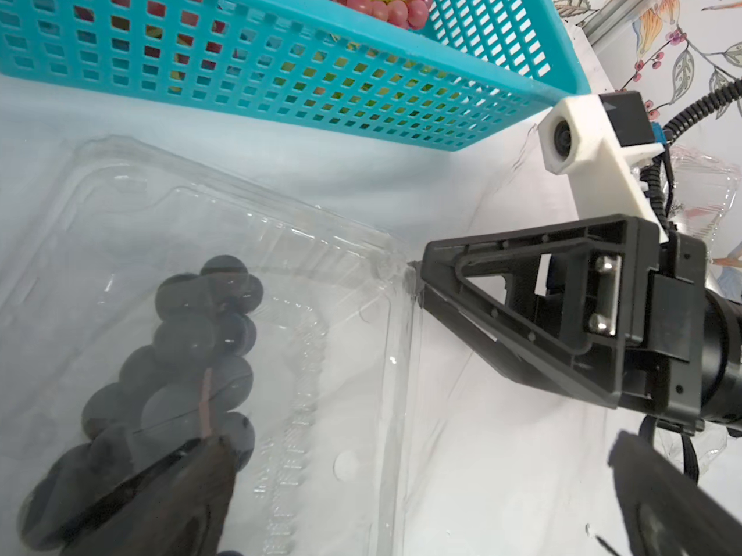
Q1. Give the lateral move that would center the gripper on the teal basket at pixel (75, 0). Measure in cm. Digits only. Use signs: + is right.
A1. -12.1

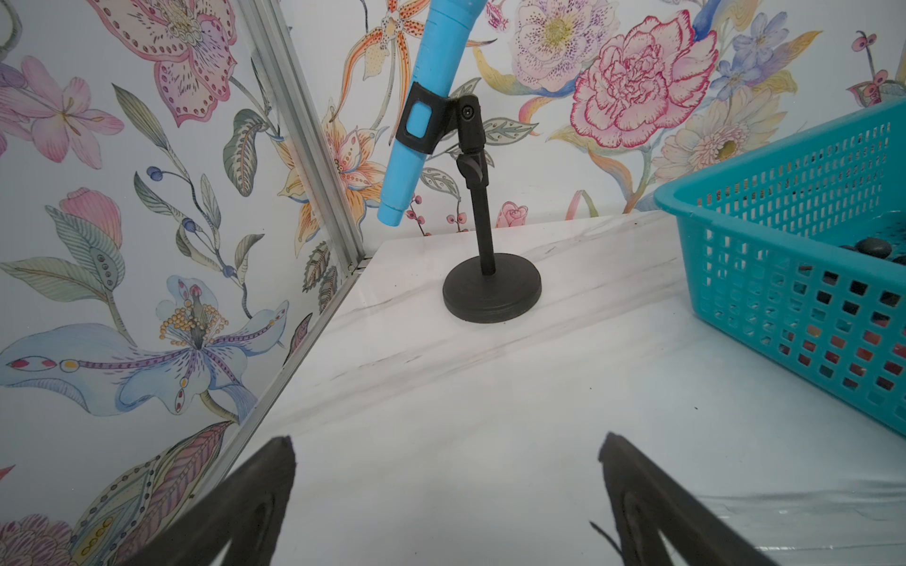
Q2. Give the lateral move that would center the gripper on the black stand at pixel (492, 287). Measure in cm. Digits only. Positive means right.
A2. 4.5

